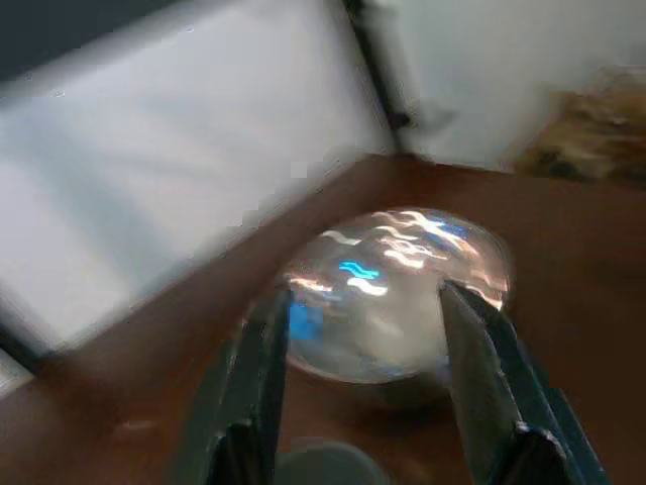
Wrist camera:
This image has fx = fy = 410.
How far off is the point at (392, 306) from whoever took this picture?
About 31.4 centimeters from the camera.
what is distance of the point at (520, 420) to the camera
About 6.7 centimeters from the camera.
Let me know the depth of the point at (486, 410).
It's 7.5 centimeters away.
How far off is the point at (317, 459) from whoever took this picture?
21.3 centimeters.
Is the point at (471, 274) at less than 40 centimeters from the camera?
Yes
